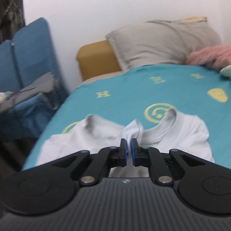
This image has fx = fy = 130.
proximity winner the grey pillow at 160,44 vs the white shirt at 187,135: the white shirt
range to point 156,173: 6 centimetres
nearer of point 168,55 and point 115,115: point 115,115
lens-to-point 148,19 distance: 65 centimetres
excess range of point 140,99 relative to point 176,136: 20 centimetres
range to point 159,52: 55 centimetres
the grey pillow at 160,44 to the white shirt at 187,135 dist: 55 centimetres
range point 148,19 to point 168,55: 35 centimetres
